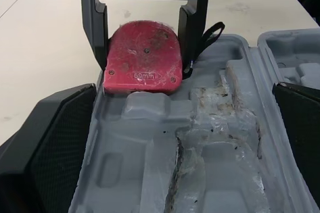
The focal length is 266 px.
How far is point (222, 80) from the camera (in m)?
0.213
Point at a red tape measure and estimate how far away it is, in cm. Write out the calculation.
Location: (143, 59)
Endpoints: (108, 56), (181, 57)
Size in pixels = √((181 - 108)² + (57 - 56)²) = 73 px
Physical size ≈ 5.5 cm
Depth = focal length × physical size / size in pixels = 266 × 5.5 / 73 = 20.0 cm
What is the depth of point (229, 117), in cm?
18.3
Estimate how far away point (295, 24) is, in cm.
28.2
